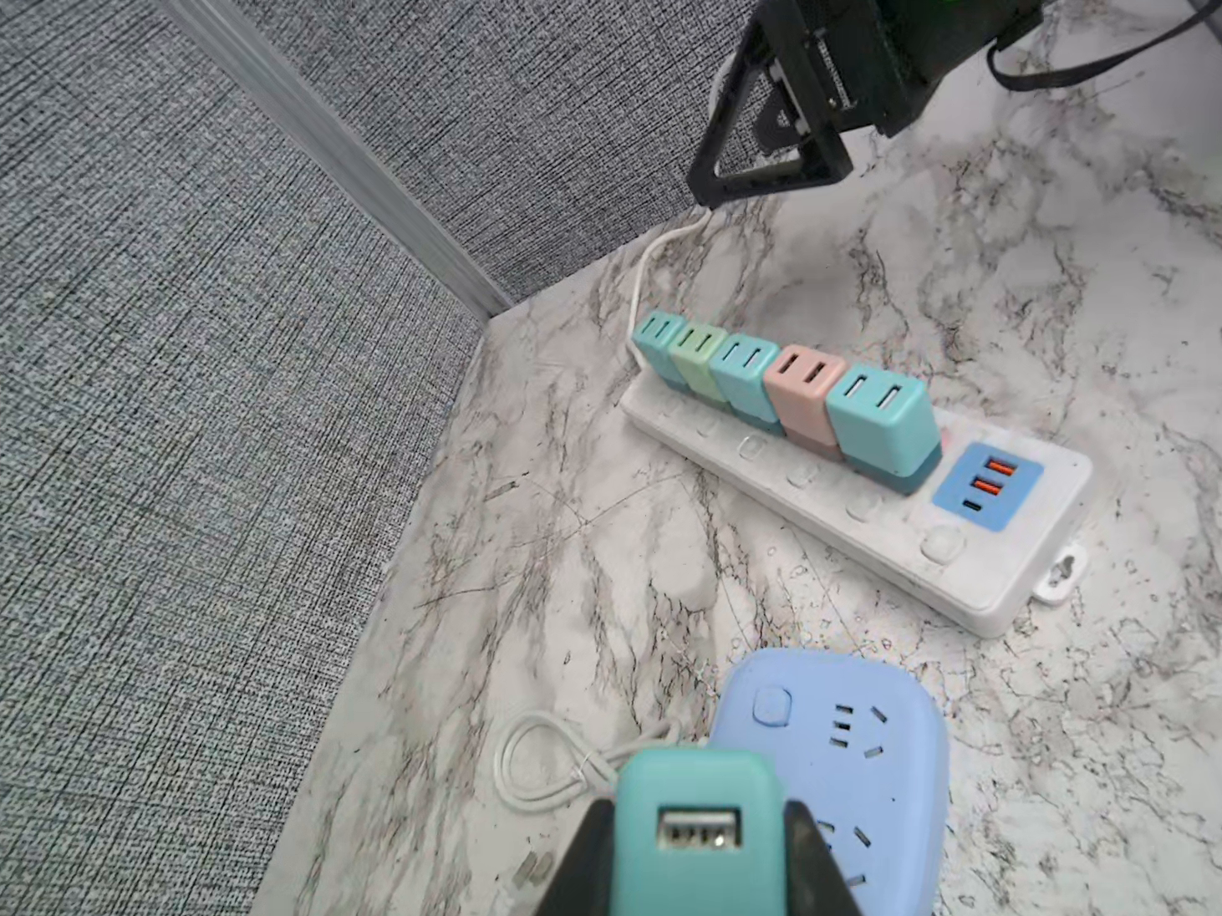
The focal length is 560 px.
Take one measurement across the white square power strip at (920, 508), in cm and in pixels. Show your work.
True size ~ 27.7 cm
Edges: (626, 413), (1086, 562)
Size in the image = sqrt((1086 - 626)**2 + (562 - 413)**2) = 484 px
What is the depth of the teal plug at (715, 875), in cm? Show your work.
True size ~ 2.1 cm
Edges: (613, 875), (786, 875)
Size in the image = 786 - 613 = 173 px
Distance = focal length * true size / size in the image = 560 * 2.1 / 173 = 6.8 cm
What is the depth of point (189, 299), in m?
0.490
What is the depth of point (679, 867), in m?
0.069
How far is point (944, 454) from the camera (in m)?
0.255
